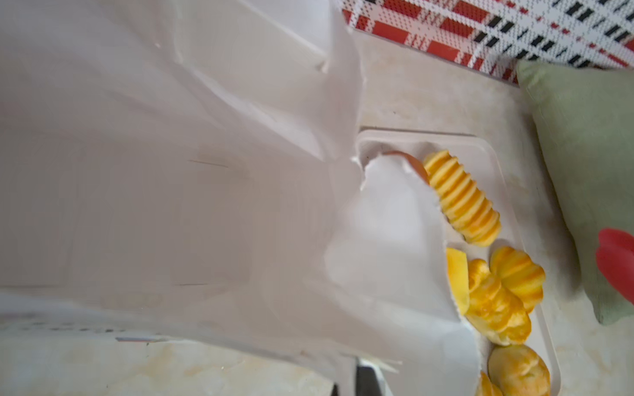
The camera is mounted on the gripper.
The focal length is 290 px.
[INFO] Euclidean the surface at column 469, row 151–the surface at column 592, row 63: 37.8 cm
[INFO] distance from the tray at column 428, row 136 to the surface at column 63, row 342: 47.6 cm
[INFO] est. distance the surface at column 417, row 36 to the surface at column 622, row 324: 61.0 cm
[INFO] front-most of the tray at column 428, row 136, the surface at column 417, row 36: The tray at column 428, row 136
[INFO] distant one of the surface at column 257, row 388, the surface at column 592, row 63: The surface at column 592, row 63
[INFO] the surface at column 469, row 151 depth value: 46.9 cm
